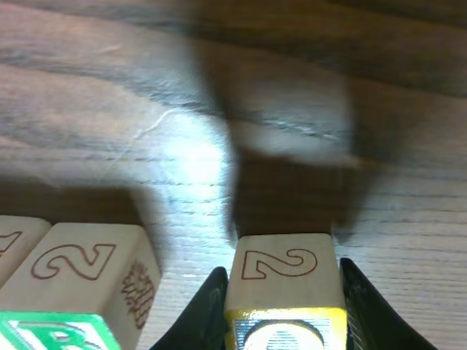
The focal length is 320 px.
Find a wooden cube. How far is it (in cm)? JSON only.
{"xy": [284, 297], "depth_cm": 7.8}
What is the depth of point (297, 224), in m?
0.098
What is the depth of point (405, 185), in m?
0.088
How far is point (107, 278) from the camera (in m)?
0.085
